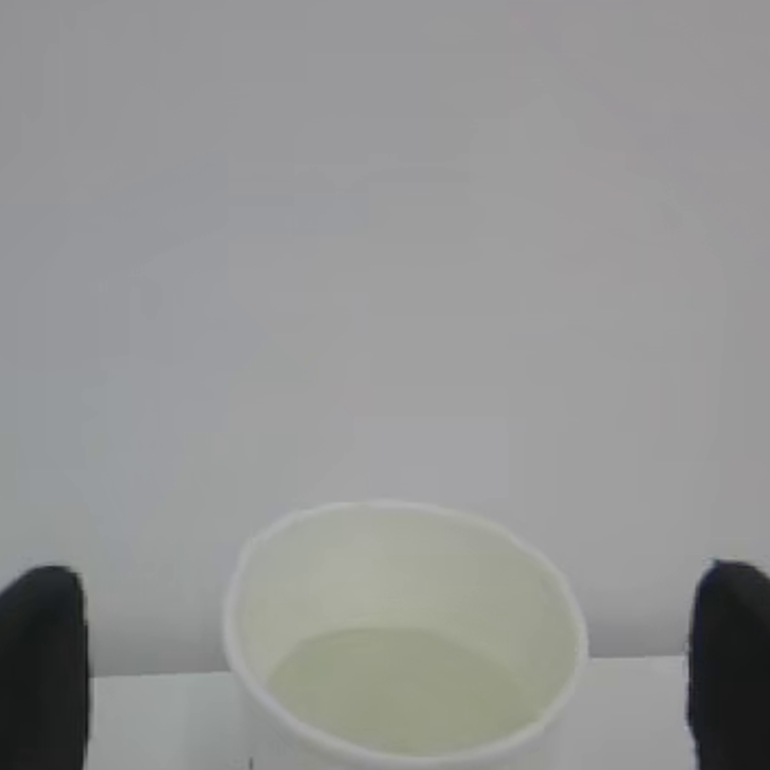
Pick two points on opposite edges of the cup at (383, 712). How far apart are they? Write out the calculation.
True span ≈ 6.8 cm
Edge pixels: (244, 712), (571, 712)
Span in the image = 571 - 244 = 327 px
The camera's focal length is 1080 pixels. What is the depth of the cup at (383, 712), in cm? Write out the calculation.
Depth = focal length × true span / span in the image = 1080 × 6.8 / 327 = 22.5 cm
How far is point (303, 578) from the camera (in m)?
0.277
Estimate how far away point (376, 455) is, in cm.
38.3
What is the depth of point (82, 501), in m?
0.383
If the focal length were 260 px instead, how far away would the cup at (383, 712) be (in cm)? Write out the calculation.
Depth = focal length × true span / span in the image = 260 × 6.8 / 327 = 5.4 cm
